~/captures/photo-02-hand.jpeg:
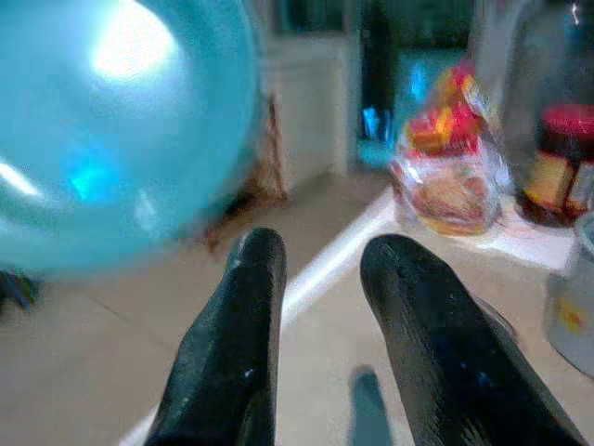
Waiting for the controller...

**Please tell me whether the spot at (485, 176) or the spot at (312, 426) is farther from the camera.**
spot at (485, 176)

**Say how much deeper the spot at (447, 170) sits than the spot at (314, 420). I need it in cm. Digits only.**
14.4

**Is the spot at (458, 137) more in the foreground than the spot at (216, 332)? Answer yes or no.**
no

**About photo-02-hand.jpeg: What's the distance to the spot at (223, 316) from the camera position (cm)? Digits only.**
6.4

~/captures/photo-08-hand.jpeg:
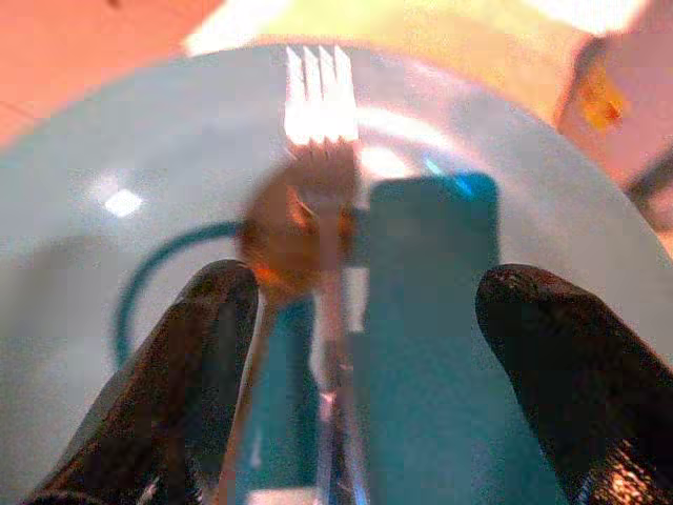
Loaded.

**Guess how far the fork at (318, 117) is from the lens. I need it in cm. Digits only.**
15.0

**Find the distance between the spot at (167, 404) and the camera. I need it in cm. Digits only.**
6.0

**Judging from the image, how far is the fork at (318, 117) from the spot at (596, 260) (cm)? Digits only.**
10.2

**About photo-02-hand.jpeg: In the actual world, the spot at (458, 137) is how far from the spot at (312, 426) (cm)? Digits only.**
27.1

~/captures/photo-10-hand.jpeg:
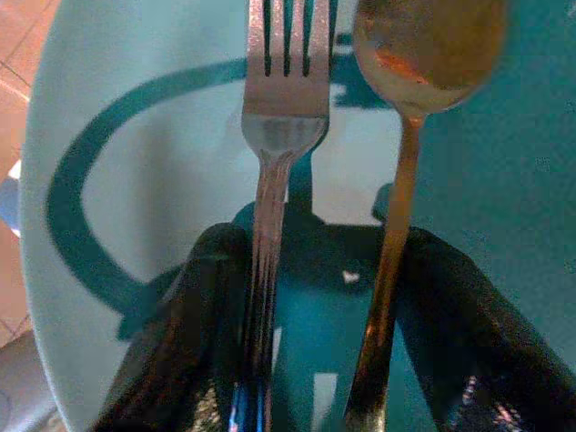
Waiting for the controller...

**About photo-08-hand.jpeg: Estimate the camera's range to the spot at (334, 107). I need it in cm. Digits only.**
15.1

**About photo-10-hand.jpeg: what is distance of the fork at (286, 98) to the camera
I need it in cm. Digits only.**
10.9

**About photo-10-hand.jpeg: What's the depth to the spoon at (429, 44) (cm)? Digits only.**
10.3

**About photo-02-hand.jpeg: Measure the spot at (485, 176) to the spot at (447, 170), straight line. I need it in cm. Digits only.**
3.3

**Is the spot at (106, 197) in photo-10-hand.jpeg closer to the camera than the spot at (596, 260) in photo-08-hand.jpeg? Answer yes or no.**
yes

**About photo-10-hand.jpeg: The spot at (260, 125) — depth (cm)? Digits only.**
10.9

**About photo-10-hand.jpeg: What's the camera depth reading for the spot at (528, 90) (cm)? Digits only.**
10.3

